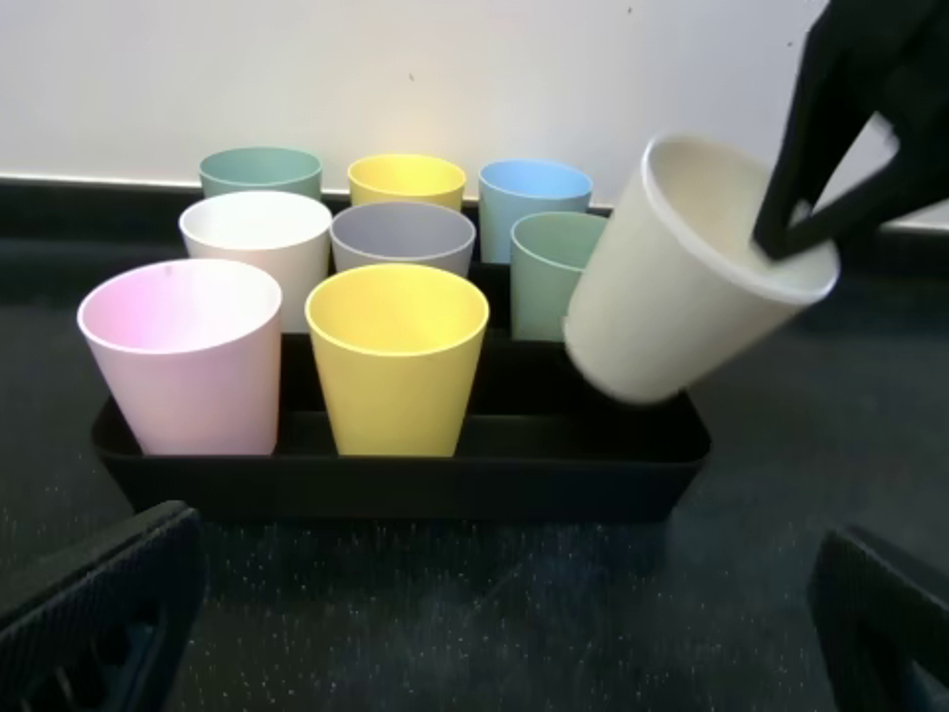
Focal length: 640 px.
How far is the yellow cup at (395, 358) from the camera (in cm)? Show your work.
Actual size ≈ 8.4 cm
Edge pixels: (394, 453), (398, 263)
Apparent size = sqrt((398 - 394)^2 + (453 - 263)^2) = 190 px
Distance from the camera = focal length * actual size / apparent size = 640 * 8.4 / 190 = 28.3 cm
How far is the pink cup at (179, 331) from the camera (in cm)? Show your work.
Actual size ≈ 8.6 cm
Edge pixels: (179, 260), (179, 453)
Apparent size = 453 - 260 = 193 px
Distance from the camera = focal length * actual size / apparent size = 640 * 8.6 / 193 = 28.5 cm
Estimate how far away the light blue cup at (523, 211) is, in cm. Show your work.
Actual size ≈ 6.5 cm
Edge pixels: (481, 211), (584, 211)
Apparent size = 584 - 481 = 103 px
Distance from the camera = focal length * actual size / apparent size = 640 * 6.5 / 103 = 40.4 cm
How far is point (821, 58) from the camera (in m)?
0.194
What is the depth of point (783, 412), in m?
0.374
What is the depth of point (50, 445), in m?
0.305
